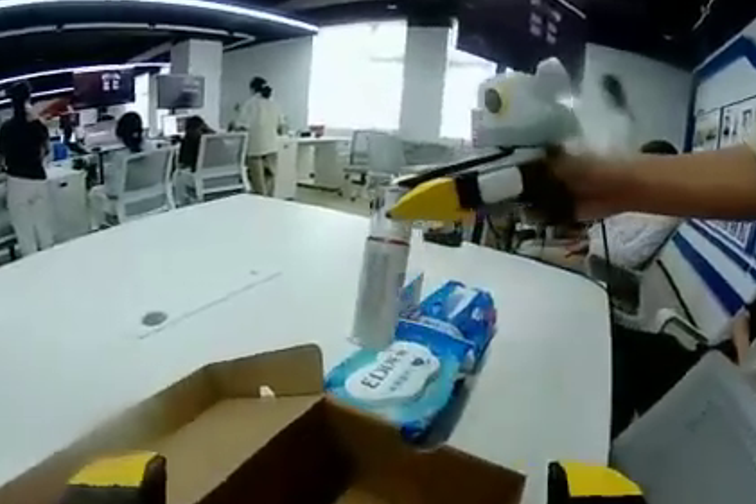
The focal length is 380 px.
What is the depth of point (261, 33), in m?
4.77
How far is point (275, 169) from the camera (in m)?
3.70
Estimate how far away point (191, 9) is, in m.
3.54
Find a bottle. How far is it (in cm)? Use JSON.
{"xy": [386, 243], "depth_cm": 26.4}
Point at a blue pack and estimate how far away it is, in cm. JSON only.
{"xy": [462, 312], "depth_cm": 46.3}
